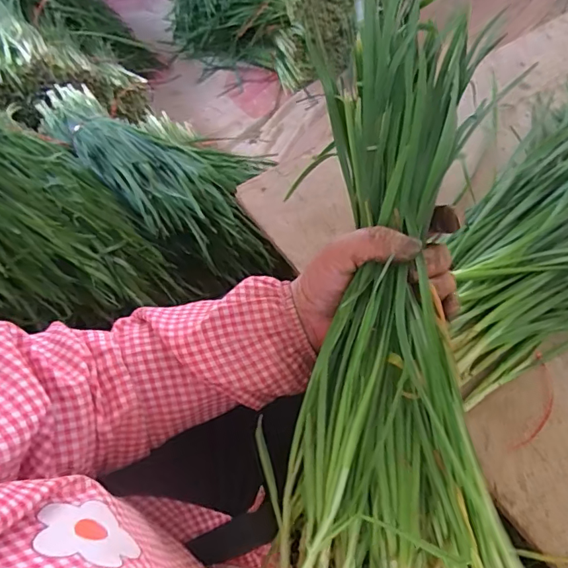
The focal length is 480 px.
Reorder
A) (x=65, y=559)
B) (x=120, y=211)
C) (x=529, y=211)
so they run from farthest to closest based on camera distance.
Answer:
1. (x=120, y=211)
2. (x=529, y=211)
3. (x=65, y=559)

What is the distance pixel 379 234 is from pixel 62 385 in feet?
0.680

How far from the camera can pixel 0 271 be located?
589 millimetres

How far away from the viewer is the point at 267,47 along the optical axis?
126.9cm

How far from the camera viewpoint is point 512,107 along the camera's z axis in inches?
24.80

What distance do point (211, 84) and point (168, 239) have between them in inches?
28.37

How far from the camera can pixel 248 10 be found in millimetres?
1231

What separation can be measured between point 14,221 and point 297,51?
0.859m

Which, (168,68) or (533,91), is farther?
(168,68)

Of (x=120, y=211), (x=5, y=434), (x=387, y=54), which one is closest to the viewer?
(x=5, y=434)

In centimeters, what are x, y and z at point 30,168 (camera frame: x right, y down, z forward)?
(-34.2, -15.3, 69.9)

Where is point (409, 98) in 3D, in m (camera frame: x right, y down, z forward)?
(0.078, -0.113, 0.299)

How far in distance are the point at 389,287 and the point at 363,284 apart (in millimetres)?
20

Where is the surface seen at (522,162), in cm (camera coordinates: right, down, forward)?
(25.0, -12.5, 49.3)

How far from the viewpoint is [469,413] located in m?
0.421

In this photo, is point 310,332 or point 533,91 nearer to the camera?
point 310,332

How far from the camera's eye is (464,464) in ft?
0.818

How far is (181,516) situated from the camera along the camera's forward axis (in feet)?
1.232

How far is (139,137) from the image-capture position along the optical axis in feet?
2.913

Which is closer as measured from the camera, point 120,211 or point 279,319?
point 279,319

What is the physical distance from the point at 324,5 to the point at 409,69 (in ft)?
3.088

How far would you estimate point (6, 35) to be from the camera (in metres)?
0.927

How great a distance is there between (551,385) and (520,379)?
0.094ft
